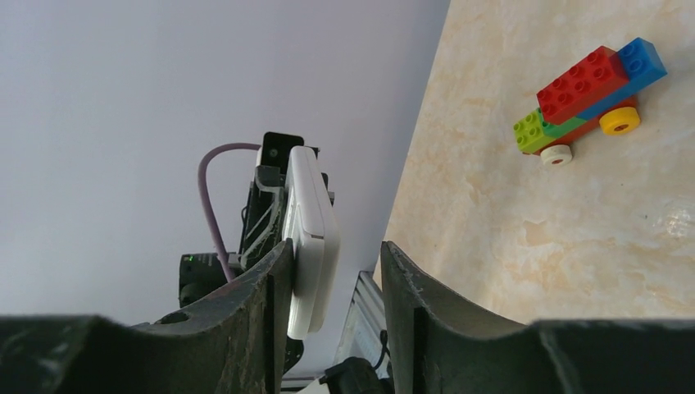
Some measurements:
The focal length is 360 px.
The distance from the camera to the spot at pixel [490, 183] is 18.3 in.
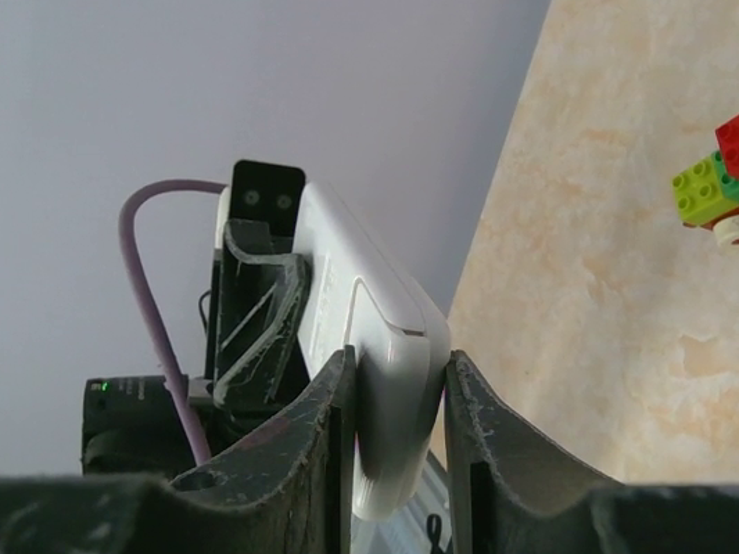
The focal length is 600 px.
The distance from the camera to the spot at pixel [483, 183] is 28.0 in.
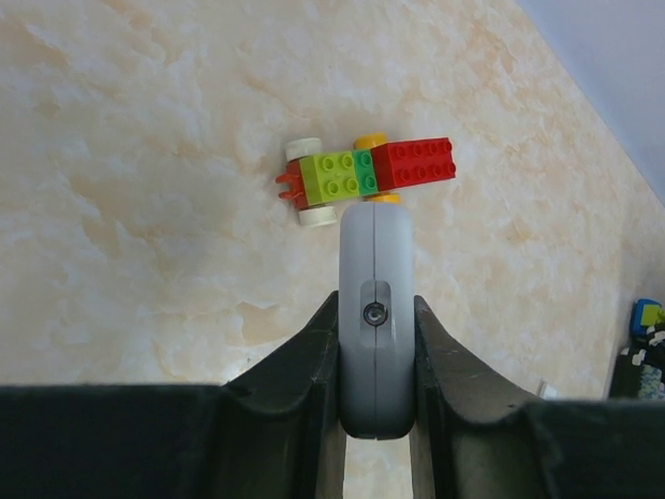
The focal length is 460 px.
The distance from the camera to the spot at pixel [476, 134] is 18.5 in.
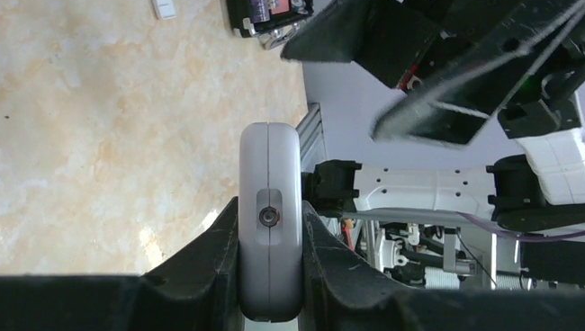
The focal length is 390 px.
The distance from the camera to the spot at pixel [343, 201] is 24.1 in.
